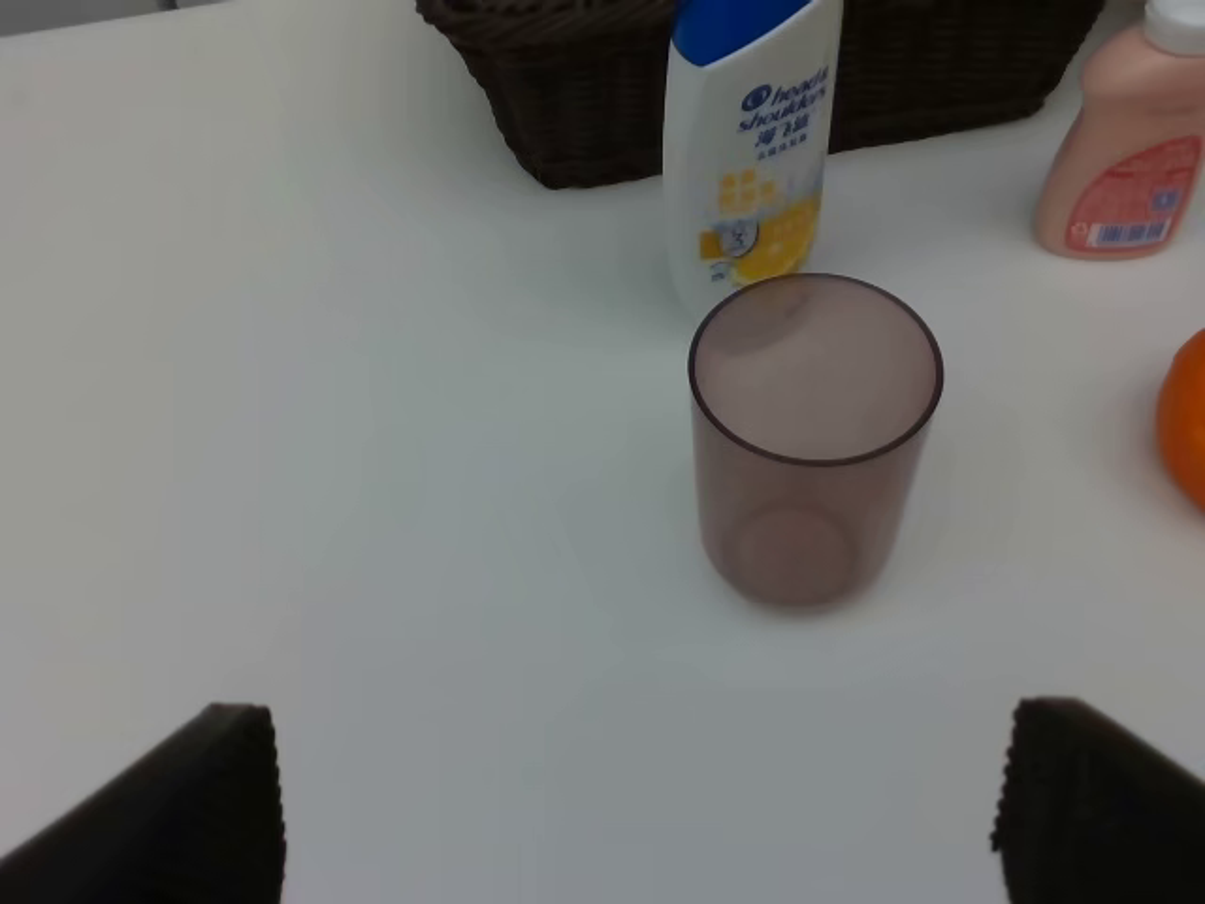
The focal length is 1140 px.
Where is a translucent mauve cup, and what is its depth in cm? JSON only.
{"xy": [816, 435], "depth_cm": 36.7}
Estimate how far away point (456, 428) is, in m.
0.442
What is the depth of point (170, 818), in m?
0.089
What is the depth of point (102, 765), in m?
0.369
